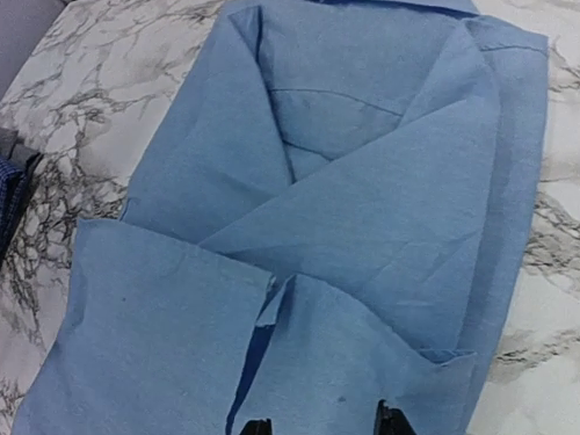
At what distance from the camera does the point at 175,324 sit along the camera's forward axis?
0.199 meters

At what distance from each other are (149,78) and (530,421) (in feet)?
1.314

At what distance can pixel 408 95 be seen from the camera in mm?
233

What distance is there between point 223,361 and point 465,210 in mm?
142

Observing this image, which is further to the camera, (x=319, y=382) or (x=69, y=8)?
(x=69, y=8)

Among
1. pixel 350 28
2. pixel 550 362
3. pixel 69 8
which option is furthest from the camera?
pixel 69 8

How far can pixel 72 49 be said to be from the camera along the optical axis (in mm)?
457

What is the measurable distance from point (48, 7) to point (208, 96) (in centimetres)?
56.0

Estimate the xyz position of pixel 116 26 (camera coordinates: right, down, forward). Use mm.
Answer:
(-218, -239, 430)

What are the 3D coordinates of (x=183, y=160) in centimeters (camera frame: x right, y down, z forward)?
(-7.3, -3.9, 26.9)

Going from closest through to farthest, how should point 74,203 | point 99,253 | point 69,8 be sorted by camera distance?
point 99,253 → point 74,203 → point 69,8

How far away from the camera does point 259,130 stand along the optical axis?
0.249 meters

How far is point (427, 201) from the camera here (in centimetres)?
19.5

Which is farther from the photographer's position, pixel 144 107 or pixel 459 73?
pixel 144 107

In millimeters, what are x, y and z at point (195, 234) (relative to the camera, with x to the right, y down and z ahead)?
(-59, 11, 247)

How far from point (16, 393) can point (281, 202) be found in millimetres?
294

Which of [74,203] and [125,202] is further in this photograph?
[74,203]

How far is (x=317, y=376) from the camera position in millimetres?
179

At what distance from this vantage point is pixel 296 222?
0.679 ft

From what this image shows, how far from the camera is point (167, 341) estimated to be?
20.2 cm

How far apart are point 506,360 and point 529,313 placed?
2.7cm

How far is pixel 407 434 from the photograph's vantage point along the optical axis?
0.077 meters

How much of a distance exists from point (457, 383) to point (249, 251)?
0.120 metres
